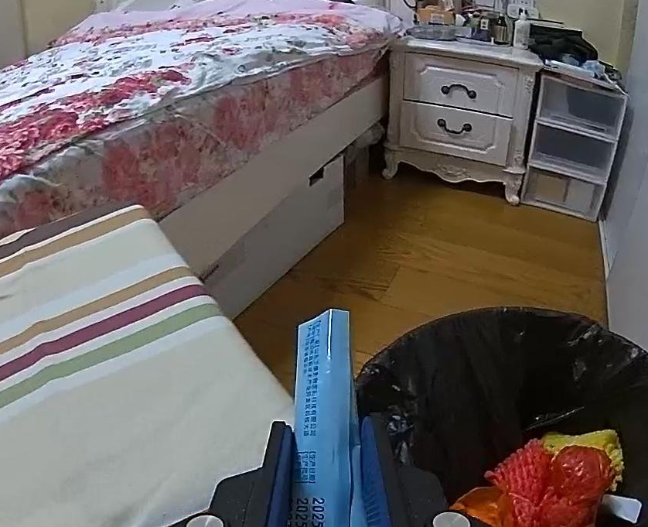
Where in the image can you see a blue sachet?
[322,402]

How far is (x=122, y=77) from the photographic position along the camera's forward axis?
769 millimetres

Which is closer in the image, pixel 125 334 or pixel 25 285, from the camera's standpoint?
pixel 125 334

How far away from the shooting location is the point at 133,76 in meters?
0.78

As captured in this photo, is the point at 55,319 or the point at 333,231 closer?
the point at 55,319

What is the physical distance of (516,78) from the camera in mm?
1440

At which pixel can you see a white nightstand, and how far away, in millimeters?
(463, 108), 1566 millimeters

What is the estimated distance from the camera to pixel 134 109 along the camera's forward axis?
2.260 ft

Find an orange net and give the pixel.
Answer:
(544, 495)

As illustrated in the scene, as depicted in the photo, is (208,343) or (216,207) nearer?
(208,343)

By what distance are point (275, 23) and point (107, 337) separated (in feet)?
4.57

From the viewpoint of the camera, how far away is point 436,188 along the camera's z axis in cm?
177.6

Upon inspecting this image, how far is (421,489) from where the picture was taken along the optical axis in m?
0.09

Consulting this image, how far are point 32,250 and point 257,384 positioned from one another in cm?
21.9

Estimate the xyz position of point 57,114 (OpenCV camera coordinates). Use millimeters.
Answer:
(-403, -239, 619)

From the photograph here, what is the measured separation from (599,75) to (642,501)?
155.5 cm

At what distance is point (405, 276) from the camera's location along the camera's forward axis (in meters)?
1.32

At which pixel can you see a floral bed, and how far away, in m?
(134, 108), 0.689 m

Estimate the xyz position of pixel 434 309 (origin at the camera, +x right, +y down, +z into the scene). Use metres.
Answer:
(0.286, 0.116, 1.206)

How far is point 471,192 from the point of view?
5.766 feet

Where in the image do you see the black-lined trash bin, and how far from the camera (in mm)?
(482,340), 336 mm

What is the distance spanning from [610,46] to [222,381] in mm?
2046
